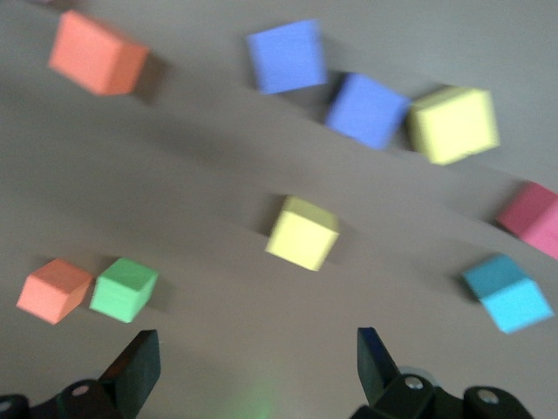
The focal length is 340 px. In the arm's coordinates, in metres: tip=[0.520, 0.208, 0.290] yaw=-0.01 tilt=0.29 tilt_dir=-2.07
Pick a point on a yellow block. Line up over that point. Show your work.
Yellow block: pixel (301, 233)
Where the gripper would land: (301, 174)
Error right in the image ≈ 0.005 m
Error up in the image ≈ -0.055 m
Image right, in the arm's axes = (cos(yaw), sin(yaw)) = (cos(-0.01), sin(-0.01)) = (1.000, -0.010)
Image up, in the arm's axes = (-sin(yaw), cos(yaw)) = (0.010, 1.000)
Move = error right × image right + error up × image up = 0.005 × (1.000, -0.010) + (-0.055) × (0.010, 1.000) = (0.004, -0.055) m
New position = tip + move = (0.520, 0.208) + (0.004, -0.055) = (0.524, 0.153) m
Length of the move = √(0.004² + (-0.055)²) = 0.055 m
Lined up already (within 0.02 m)? 0.055 ≥ 0.02, so no
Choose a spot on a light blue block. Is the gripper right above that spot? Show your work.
Light blue block: pixel (508, 293)
Where the gripper would land: (301, 174)
Error right in the image ≈ 0.252 m
Error up in the image ≈ -0.122 m
Image right, in the arm's axes = (cos(yaw), sin(yaw)) = (cos(-0.01), sin(-0.01)) = (1.000, -0.010)
Image up, in the arm's axes = (-sin(yaw), cos(yaw)) = (0.010, 1.000)
Move = error right × image right + error up × image up = 0.252 × (1.000, -0.010) + (-0.122) × (0.010, 1.000) = (0.251, -0.125) m
New position = tip + move = (0.520, 0.208) + (0.251, -0.125) = (0.771, 0.083) m
Length of the move = √(0.251² + (-0.125)²) = 0.280 m
Lined up (within 0.02 m)? 0.280 ≥ 0.02, so no
